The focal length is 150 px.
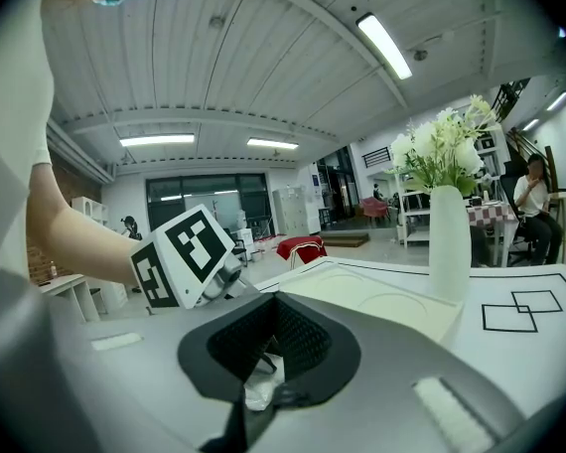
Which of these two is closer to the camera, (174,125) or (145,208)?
(174,125)

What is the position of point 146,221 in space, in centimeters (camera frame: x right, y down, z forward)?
(-311.0, -9.3, 267.4)

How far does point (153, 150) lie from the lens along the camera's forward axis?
2220mm

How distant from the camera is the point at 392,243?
8.934 feet

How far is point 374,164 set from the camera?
4.57 metres

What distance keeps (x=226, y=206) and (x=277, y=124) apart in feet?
8.15

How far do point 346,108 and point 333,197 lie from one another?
9.472 feet

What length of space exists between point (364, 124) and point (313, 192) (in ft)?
8.39

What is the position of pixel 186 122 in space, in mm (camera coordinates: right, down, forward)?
(-1568, -1693, 1854)

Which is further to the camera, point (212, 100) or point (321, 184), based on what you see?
point (321, 184)

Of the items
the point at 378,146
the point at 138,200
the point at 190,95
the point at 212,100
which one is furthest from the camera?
the point at 378,146

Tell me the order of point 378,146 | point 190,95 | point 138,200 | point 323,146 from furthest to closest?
point 378,146 > point 323,146 > point 138,200 > point 190,95

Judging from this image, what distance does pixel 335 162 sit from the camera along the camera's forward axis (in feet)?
15.77

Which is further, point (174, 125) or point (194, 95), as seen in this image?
point (174, 125)

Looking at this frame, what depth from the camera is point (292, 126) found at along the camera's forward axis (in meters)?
2.63

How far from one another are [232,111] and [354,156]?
419.1cm

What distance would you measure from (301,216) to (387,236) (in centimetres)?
240.5

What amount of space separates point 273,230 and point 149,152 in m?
3.81

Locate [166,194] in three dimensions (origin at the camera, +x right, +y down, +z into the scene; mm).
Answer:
(-2917, -790, 3099)

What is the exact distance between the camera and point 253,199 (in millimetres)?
4345

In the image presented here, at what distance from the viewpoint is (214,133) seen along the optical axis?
7.940ft

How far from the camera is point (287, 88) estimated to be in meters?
1.69

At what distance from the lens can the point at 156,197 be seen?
2.95 metres
